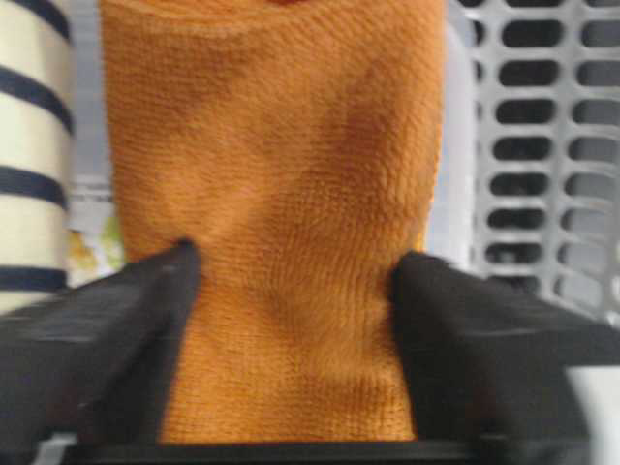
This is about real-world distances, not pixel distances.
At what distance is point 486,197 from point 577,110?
0.043 meters

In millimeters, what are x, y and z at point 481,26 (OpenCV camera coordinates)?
(62, -69, 210)

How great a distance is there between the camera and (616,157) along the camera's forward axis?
211mm

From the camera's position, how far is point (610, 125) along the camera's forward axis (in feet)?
0.688

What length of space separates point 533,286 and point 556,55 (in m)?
0.086

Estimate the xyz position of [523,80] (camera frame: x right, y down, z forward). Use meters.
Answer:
(0.079, -0.052, 0.215)

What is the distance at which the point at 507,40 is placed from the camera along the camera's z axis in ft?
0.696

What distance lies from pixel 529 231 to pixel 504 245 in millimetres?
12

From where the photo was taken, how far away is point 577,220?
0.227 metres

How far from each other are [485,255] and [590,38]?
0.278ft

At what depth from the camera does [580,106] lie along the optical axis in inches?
8.50

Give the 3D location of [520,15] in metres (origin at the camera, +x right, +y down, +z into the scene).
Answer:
(0.074, -0.072, 0.206)

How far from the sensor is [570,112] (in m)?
0.214

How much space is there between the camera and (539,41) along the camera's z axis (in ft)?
0.691

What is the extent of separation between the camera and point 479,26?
0.693 ft

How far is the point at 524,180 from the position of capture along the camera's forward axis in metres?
0.229
